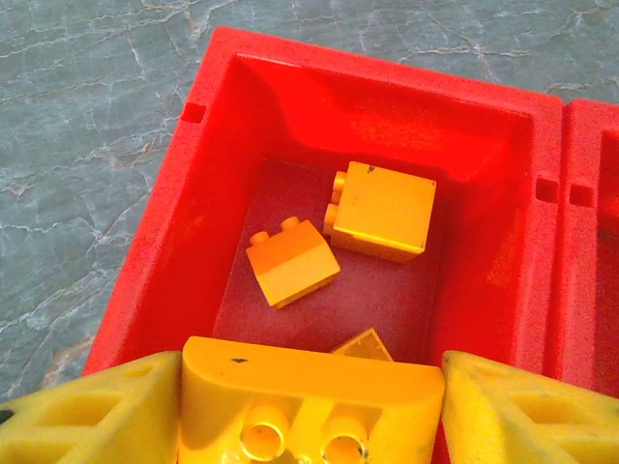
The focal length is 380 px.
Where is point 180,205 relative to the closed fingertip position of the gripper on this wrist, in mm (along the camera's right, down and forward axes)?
(-40, -42, 19)

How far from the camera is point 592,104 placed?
0.392 feet

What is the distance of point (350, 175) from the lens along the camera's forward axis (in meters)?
0.162

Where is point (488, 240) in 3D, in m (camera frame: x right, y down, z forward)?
(0.062, 0.004, 0.134)

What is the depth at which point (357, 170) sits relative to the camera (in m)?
0.162

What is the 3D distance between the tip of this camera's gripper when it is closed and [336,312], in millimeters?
85

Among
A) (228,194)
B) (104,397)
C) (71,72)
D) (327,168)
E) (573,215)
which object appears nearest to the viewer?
(104,397)

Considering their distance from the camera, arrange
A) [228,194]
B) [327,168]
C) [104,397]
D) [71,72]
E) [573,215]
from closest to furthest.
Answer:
[104,397] < [573,215] < [228,194] < [327,168] < [71,72]

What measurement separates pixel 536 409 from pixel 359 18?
0.224m

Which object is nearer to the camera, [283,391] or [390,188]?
[283,391]

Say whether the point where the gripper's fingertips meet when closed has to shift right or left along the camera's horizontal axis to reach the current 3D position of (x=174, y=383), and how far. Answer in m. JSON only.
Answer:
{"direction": "left", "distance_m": 0.031}

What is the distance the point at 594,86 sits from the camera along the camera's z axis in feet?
0.704

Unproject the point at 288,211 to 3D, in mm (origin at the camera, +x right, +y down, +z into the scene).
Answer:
(-12, -9, 189)

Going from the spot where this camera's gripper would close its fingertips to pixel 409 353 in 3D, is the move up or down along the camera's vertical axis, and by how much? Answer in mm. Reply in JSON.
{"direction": "down", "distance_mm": 22}

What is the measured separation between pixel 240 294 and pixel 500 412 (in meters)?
0.133

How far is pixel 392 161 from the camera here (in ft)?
0.549

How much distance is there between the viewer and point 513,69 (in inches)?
8.56

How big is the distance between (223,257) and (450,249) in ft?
0.333

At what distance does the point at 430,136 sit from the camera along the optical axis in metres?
0.143

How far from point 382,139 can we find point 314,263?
5.7 cm

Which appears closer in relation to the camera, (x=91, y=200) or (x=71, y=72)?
(x=91, y=200)

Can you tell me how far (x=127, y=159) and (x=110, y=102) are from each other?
0.037 metres

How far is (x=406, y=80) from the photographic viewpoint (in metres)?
0.123

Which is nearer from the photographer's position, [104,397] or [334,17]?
[104,397]

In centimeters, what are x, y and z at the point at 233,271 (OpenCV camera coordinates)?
(-3.8, 2.0, 18.2)

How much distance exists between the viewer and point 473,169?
0.155 m

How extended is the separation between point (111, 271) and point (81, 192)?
46 mm
